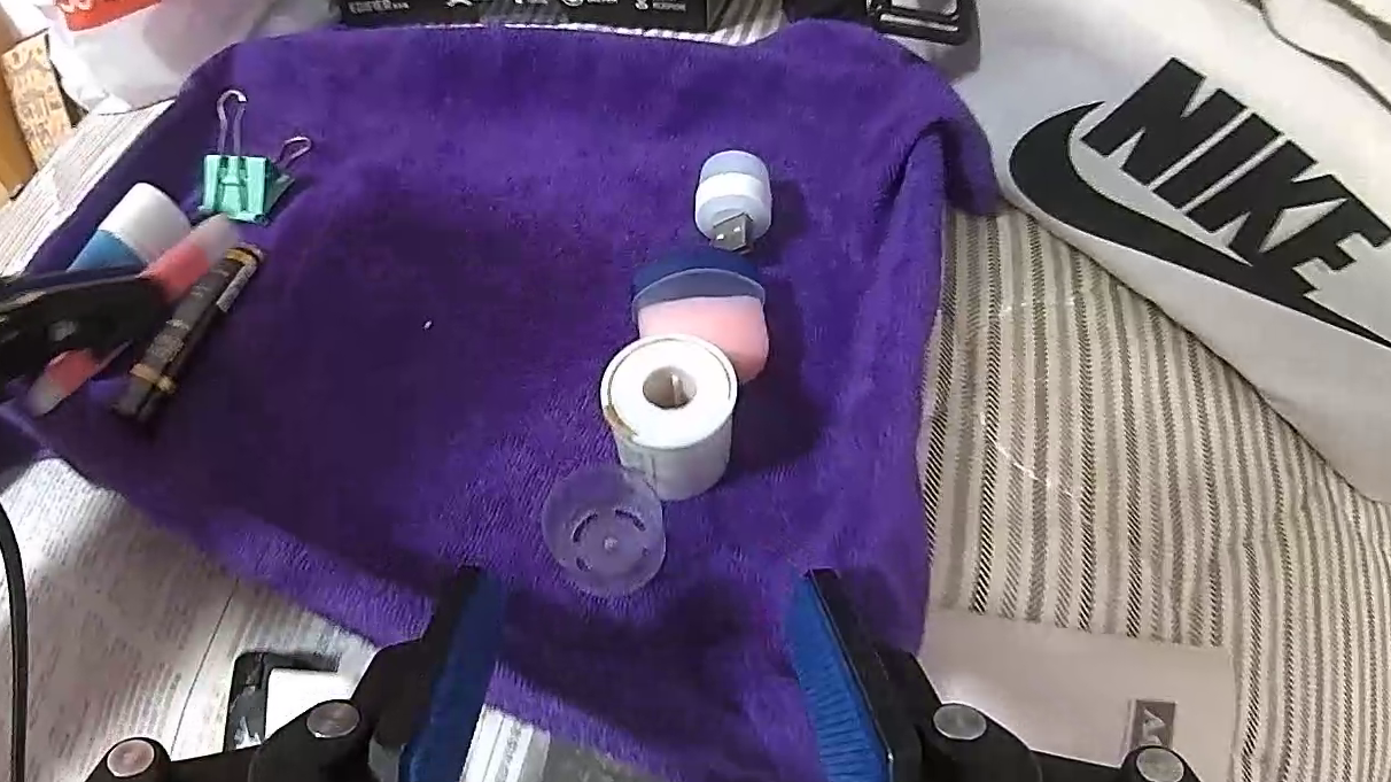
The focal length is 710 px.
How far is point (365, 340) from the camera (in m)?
0.212
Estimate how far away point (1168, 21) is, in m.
0.129
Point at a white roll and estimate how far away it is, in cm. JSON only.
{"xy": [668, 411], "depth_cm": 15.4}
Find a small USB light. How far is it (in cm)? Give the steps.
Location: (733, 191)
Edges: (694, 200), (772, 200)
Apparent span = 772 - 694 = 78 px
Real span ≈ 2.3 cm
Distance from the camera = focal length · real span / apparent span = 710 · 2.3 / 78 = 20.9 cm
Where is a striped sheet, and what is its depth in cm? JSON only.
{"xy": [1147, 486], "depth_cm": 16.9}
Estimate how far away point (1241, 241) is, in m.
0.144
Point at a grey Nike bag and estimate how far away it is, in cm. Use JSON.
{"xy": [1205, 82], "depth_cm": 12.8}
